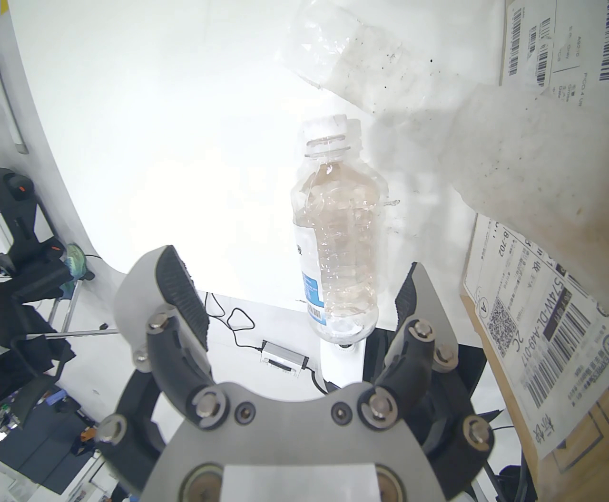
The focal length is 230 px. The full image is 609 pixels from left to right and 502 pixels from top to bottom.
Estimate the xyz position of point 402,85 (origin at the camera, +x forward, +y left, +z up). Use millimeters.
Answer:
(152, -75, 117)

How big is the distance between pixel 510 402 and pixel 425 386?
0.104 m

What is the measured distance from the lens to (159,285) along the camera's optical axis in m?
0.090

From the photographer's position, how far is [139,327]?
83 mm

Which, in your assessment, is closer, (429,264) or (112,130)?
(429,264)

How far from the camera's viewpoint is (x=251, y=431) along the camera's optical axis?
5.3cm

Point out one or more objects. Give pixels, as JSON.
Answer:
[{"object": "clear bottle", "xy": [335, 247]}]

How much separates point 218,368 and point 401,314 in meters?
1.808

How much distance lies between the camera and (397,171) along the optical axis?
18.0cm

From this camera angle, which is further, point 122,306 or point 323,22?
point 323,22

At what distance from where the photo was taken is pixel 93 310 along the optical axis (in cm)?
184.8

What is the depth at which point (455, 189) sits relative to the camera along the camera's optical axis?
172 mm

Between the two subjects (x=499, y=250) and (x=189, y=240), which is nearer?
(x=499, y=250)

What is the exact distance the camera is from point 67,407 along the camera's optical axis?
123.31 inches

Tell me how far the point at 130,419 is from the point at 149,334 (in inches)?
0.99

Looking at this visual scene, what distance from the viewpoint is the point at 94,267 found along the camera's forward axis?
1.550m

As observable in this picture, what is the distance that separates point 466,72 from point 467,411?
193 millimetres

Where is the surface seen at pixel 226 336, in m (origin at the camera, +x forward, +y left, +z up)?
(1.409, 0.434, -0.524)
